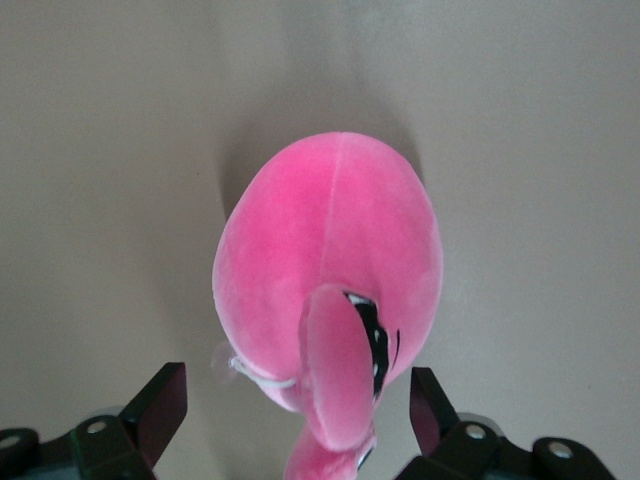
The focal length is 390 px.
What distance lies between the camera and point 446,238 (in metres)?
0.302

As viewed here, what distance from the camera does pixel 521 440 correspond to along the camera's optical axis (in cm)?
37.1

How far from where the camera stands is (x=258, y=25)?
261mm

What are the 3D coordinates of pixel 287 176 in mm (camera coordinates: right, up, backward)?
(-19, 36, -207)

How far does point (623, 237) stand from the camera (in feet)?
0.929

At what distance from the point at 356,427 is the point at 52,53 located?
0.333 meters

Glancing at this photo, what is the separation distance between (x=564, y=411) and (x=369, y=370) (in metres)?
0.301

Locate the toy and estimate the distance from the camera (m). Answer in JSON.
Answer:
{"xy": [330, 271], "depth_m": 0.179}

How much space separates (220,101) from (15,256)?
10.27 inches

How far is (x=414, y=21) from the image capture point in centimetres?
24.8

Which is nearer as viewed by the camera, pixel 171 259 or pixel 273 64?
pixel 273 64

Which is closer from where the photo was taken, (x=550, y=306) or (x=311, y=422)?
(x=311, y=422)

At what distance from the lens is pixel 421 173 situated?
0.935 ft

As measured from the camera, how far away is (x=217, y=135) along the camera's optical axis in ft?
0.967

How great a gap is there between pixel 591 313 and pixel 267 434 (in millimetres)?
331

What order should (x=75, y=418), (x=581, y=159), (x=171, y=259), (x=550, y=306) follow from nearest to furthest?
(x=581, y=159), (x=550, y=306), (x=171, y=259), (x=75, y=418)

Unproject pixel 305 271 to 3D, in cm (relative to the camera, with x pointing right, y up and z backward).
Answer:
(-0.8, -1.3, -18.3)

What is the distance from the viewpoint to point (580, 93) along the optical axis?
0.251 m
